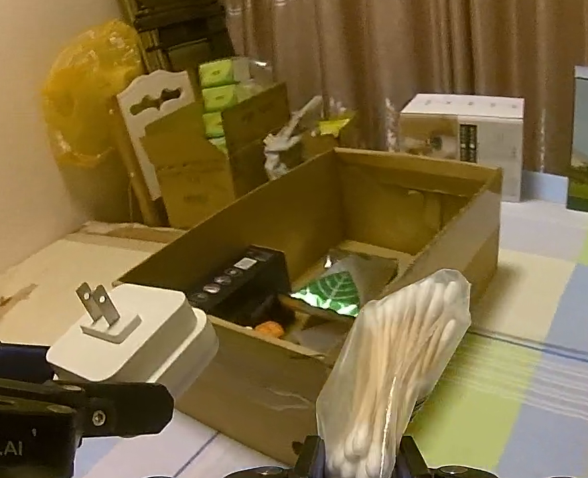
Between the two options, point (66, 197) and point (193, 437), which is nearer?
point (193, 437)

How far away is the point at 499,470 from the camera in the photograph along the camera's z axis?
0.31 meters

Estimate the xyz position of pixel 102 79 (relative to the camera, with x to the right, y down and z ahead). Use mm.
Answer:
(-603, -516, 1440)

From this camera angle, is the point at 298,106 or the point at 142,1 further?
the point at 298,106

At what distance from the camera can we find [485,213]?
18.03 inches

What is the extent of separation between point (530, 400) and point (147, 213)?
1376 millimetres

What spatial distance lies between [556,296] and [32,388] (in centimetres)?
50.4

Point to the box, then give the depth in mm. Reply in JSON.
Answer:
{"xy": [252, 380], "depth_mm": 314}

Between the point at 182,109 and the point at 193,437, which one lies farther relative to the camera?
the point at 182,109

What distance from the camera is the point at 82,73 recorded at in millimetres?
1417

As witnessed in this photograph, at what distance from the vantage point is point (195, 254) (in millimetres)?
459

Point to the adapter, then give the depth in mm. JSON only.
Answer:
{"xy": [132, 338], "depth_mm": 180}

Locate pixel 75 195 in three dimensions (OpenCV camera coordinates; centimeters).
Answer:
(-78.0, -17.8, 166.8)

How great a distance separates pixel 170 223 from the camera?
1.55 meters

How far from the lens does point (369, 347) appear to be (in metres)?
0.13

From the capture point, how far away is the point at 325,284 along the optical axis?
46.1 centimetres

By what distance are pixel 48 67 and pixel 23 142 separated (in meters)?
0.27

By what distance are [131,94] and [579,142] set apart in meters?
1.29

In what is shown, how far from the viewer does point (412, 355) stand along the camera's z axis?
124 millimetres
